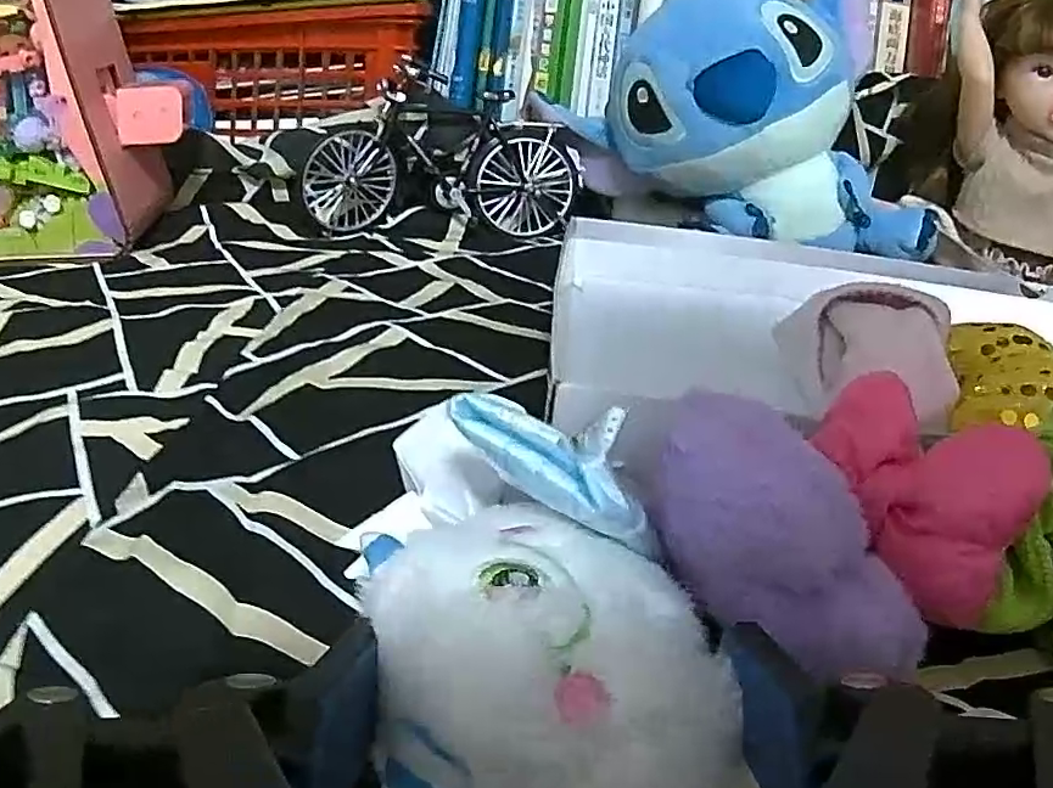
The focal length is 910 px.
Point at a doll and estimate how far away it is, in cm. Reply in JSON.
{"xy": [1039, 144], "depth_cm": 51.5}
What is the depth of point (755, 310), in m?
0.448
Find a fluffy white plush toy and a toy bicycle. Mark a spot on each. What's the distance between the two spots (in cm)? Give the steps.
Fluffy white plush toy: pixel (558, 704), depth ≈ 12.9 cm
Toy bicycle: pixel (510, 178), depth ≈ 56.4 cm
Offset across the image ≈ 19.9 cm
Depth offset = 56.4 − 12.9 = 43.5 cm
Straight-line distance = √(offset across the image² + depth offset²) = √(19.9² + 43.5²) = 47.8 cm
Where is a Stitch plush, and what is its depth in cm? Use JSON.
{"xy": [734, 78], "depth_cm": 47.2}
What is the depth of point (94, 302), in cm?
38.8
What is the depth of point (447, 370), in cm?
35.0
